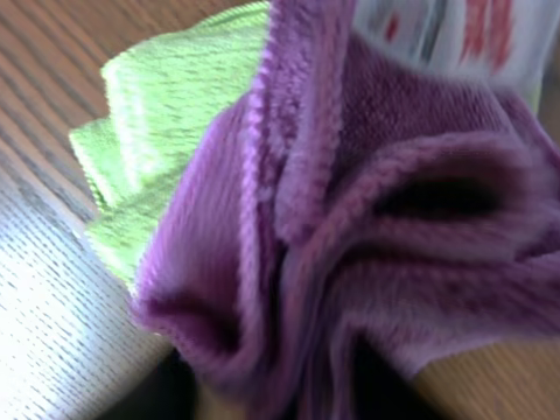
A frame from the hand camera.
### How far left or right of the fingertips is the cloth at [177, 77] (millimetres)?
left: 32 millimetres

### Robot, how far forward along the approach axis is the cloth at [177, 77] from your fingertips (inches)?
roughly 2.7 inches

